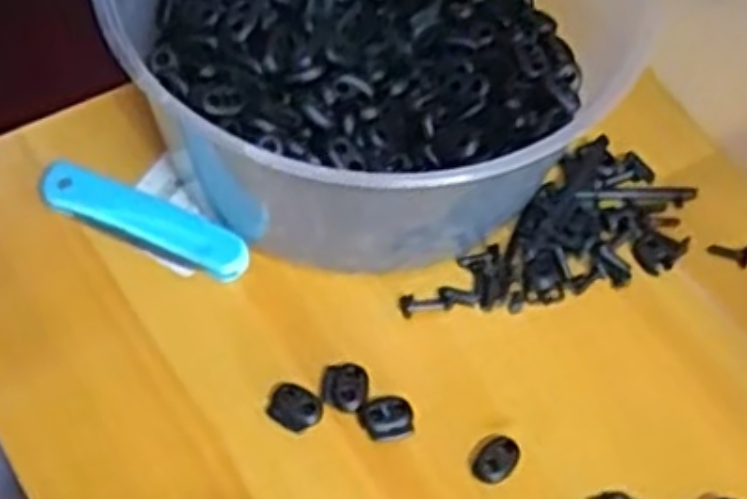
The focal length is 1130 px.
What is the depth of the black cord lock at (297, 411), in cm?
46.0
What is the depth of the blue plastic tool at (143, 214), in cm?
50.1
